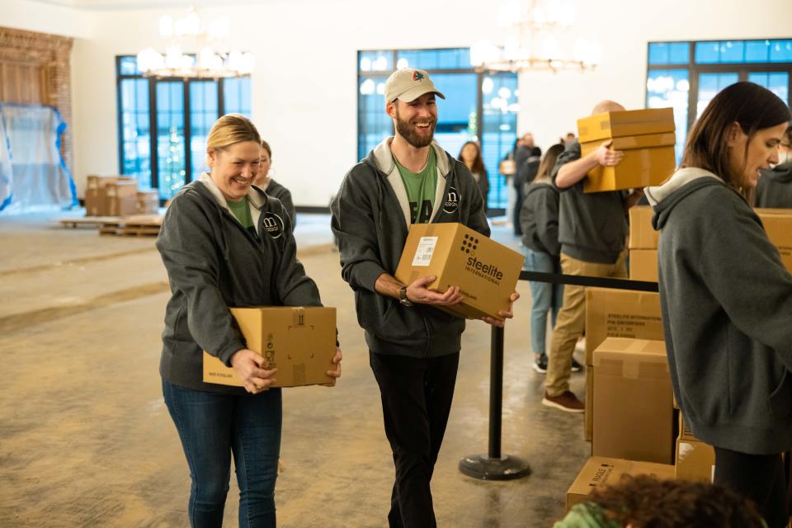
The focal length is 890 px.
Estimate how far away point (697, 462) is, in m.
2.877
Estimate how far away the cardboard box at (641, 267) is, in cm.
375.0
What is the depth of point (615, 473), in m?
3.131
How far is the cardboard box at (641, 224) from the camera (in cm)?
374.6
